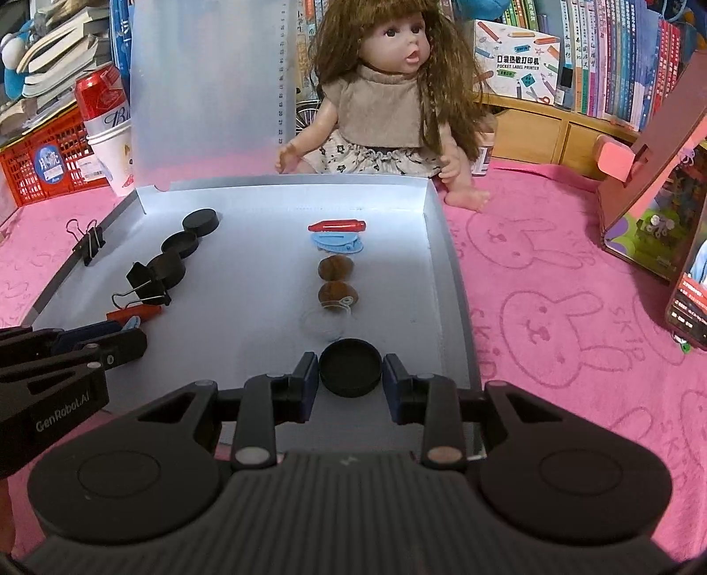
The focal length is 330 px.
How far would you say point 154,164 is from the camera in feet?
1.089

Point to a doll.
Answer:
[389,97]

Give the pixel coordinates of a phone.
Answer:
(689, 292)

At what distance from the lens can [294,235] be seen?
0.258m

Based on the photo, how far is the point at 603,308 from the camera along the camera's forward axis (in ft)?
0.649

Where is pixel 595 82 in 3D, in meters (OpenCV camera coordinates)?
(0.331, -0.269, 0.288)

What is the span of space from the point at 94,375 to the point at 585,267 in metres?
0.340

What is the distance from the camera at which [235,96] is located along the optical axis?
0.304 meters

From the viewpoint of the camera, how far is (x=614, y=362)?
163 millimetres

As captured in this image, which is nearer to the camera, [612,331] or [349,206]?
[612,331]

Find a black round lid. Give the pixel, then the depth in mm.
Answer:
(351, 366), 168 mm

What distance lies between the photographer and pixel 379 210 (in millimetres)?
277

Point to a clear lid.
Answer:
(324, 325)

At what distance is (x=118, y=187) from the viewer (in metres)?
0.346

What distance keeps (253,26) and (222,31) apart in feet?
0.127

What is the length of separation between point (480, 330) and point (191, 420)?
174 mm

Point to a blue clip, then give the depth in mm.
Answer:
(338, 243), 241 mm

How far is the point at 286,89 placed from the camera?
29.7cm

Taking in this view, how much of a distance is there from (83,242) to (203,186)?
12.7cm

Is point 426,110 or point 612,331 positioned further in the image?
point 426,110

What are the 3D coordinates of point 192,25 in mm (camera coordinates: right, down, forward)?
(-185, -301, 265)

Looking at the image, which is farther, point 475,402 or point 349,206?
point 349,206
